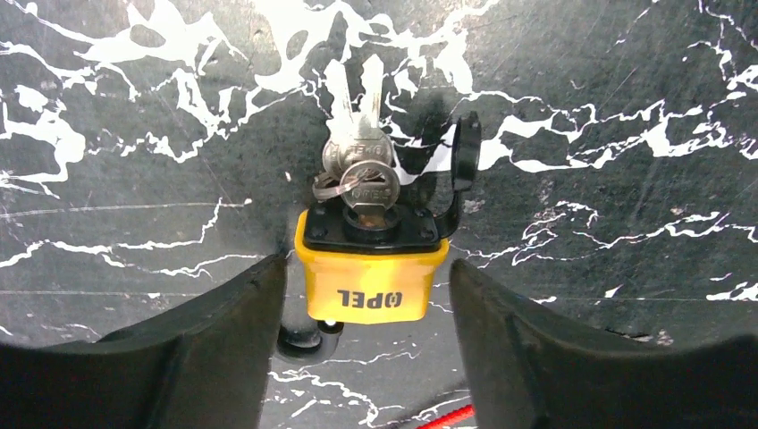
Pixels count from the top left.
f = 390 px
Question: gap between jaw tips and the yellow padlock @ (366, 290)?
Answer: about 23 millimeters

Question: Do you know how far the fingertips are from the small key @ (369, 198)?
Answer: about 36 millimeters

